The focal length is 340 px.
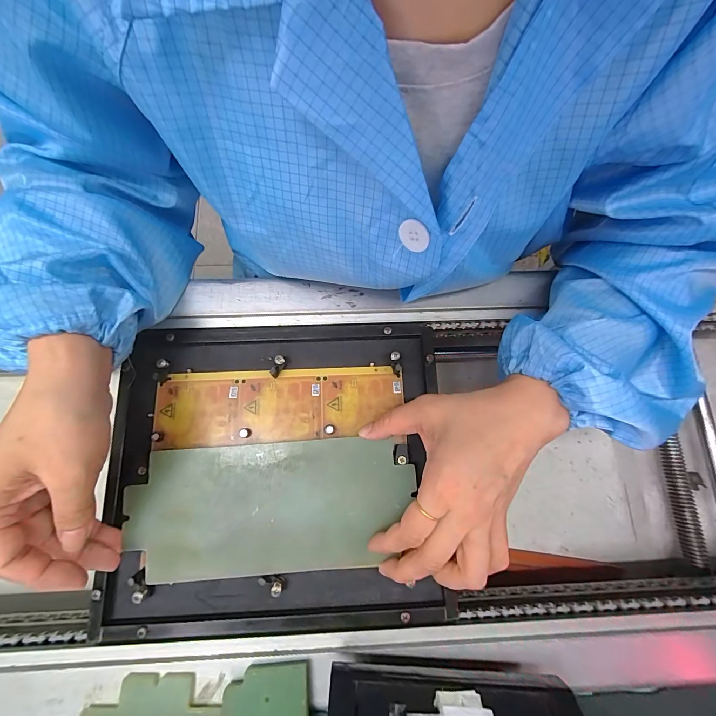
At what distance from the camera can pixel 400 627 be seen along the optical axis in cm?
25.1

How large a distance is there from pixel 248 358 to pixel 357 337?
0.326 feet

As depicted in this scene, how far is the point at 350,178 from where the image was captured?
0.630 ft

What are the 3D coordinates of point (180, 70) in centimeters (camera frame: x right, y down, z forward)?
(-8.6, -13.9, 16.5)

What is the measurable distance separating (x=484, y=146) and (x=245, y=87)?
0.121 metres

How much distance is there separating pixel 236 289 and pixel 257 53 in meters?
0.186

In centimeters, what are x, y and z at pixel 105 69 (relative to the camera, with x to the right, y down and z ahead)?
(-13.6, -15.4, 18.2)

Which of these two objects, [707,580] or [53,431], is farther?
[707,580]

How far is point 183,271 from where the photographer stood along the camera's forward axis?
1.006 ft

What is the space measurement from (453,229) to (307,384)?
0.568ft

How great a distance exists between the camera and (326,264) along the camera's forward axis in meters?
0.245

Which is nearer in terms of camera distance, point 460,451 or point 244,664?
point 460,451

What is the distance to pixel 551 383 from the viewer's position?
8.99 inches

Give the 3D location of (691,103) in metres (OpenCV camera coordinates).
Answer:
(0.162, -0.123, 0.165)

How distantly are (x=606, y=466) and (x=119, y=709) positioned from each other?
0.483 meters

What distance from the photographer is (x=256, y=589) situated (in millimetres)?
260

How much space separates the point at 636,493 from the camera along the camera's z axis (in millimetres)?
386

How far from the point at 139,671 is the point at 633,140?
456 millimetres

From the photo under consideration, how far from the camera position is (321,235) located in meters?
0.220

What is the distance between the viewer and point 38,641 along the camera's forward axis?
0.254 m

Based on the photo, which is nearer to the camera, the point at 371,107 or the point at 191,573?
the point at 371,107

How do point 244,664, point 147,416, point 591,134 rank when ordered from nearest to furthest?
point 591,134 → point 244,664 → point 147,416

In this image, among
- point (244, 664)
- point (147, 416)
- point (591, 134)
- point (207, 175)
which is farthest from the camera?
point (147, 416)
